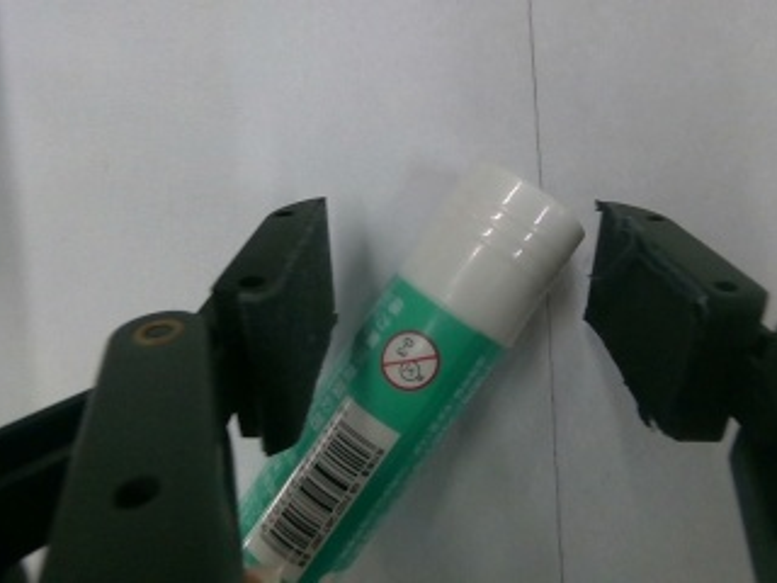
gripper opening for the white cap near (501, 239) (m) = 0.02
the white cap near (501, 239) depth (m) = 0.09
